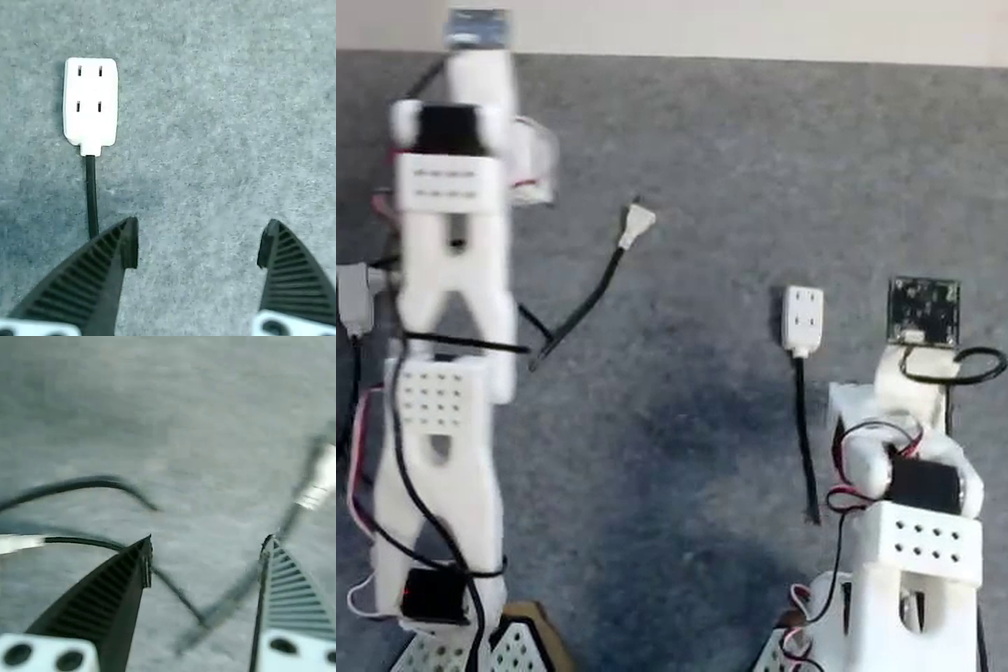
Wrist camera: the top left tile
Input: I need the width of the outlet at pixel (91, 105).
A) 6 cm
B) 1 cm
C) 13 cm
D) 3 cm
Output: D
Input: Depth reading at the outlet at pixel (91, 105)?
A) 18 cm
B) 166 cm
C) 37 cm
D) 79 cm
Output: A
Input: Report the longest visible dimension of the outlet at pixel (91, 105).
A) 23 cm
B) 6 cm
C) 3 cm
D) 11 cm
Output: B
